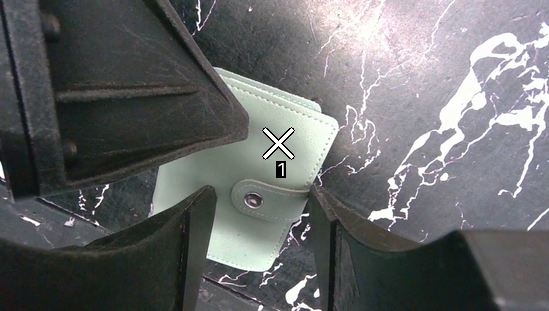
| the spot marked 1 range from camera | 14.1 centimetres |
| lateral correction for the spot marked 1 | right by 1.0 centimetres |
